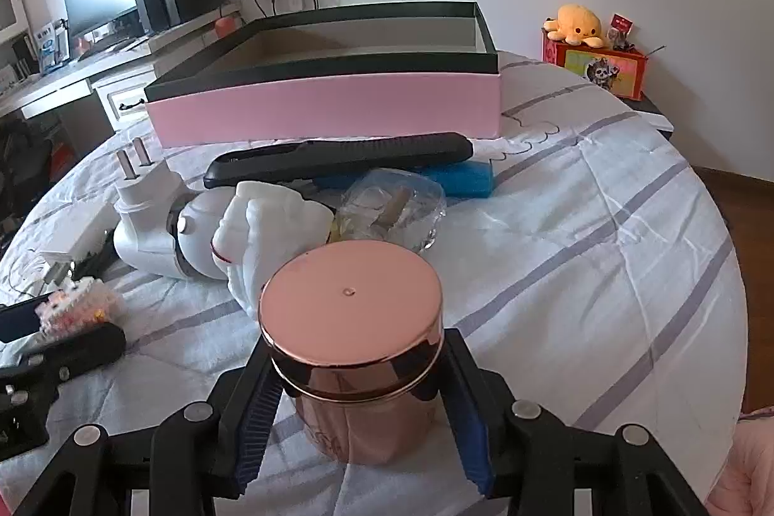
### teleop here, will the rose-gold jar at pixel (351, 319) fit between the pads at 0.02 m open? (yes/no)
No.

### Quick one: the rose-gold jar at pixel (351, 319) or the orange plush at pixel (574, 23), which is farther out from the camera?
The orange plush.

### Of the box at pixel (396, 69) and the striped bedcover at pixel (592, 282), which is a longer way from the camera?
The box.

